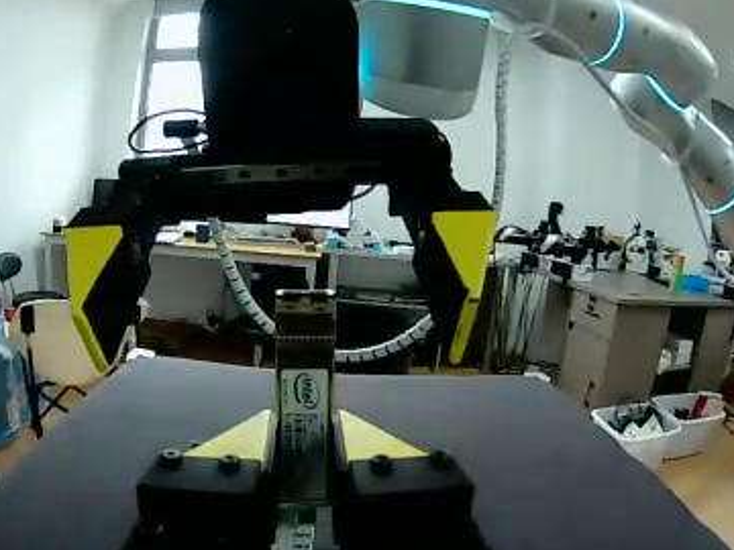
* **extra depth of the spot at pixel [225, 320] over the spot at pixel [239, 400]:** 7.9 ft
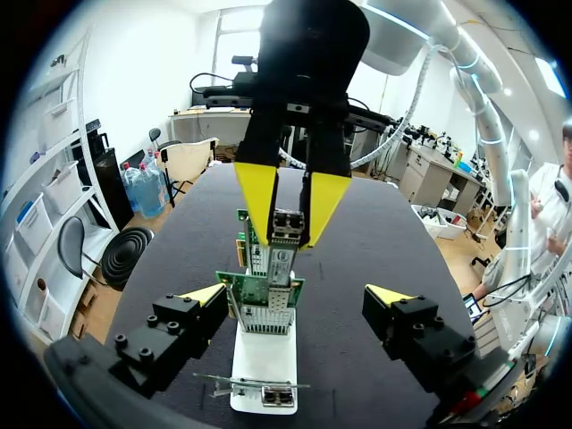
* **extra depth of the spot at pixel [158, 122] over the small silver optical module at [286, 225]:** 5.5 ft
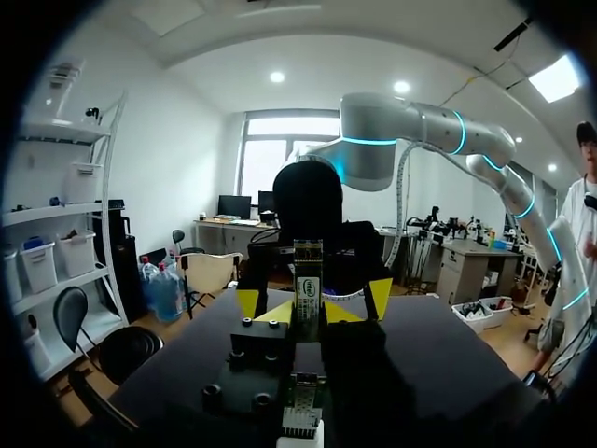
* **extra depth of the spot at pixel [391, 201] over the spot at pixel [171, 292]:** 4.7 ft
